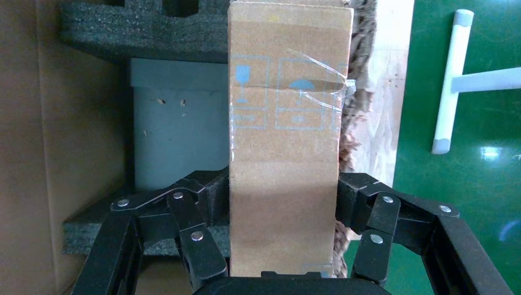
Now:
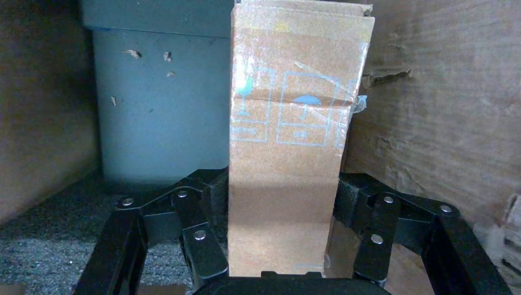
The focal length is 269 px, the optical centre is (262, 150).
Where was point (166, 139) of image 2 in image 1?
[181, 159]
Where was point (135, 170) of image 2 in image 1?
[158, 182]
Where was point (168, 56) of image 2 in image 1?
[183, 103]
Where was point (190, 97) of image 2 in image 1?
[198, 130]
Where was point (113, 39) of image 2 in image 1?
[147, 93]
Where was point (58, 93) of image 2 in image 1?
[107, 129]
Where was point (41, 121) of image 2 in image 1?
[98, 148]
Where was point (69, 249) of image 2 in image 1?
hidden
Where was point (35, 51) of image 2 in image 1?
[98, 103]
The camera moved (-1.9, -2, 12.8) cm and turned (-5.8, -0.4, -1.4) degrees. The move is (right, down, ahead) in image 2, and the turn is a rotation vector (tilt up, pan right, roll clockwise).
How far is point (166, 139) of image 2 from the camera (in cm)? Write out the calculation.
Same point in image 1: (181, 159)
Lens distortion: small
With the camera's turn undone = (181, 159) rotated by (5.8, 0.4, 1.4) degrees = (183, 130)
Shift in x = 183 - 166 = 17 px
Pixels from centre = 183 - 262 = -79 px
Depth = (focal length × move right - pixels from centre × move ahead) / shift = (269 × (-1.9) - (-79) × 12.8) / 17 = (-511.1 - (-1011.2)) / 17 = 500.1 / 17 = 29.4 cm
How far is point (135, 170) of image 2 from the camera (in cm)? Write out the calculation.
Same point in image 1: (158, 182)
Lens distortion: small
With the camera's turn undone = (158, 182) rotated by (5.8, 0.4, 1.4) degrees = (160, 152)
Shift in x = 160 - 135 = 25 px
Pixels from centre = 160 - 262 = -102 px
Depth = (focal length × move right - pixels from centre × move ahead) / shift = (269 × (-1.9) - (-102) × 12.8) / 25 = (-511.1 - (-1305.6)) / 25 = 794.5 / 25 = 31.8 cm
